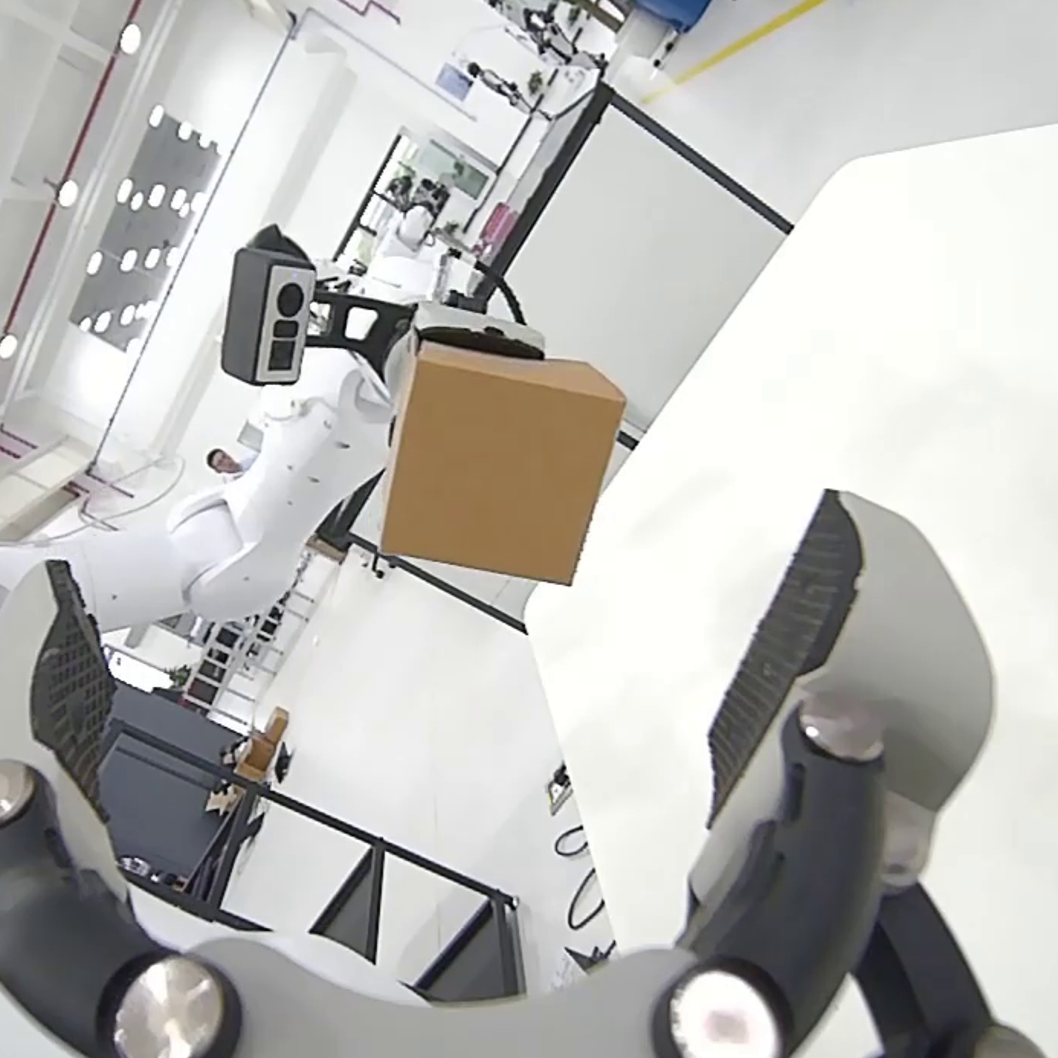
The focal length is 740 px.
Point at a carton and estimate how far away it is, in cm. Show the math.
Location: (496, 461)
Endpoints: (392, 442), (604, 479)
Apparent size = sqrt((604 - 392)**2 + (479 - 442)**2) = 215 px
True size ~ 8.7 cm
Distance from the camera = focal length * true size / apparent size = 740 * 8.7 / 215 = 29.9 cm
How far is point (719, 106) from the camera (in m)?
3.358
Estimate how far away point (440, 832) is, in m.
2.301
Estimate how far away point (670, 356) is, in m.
1.058
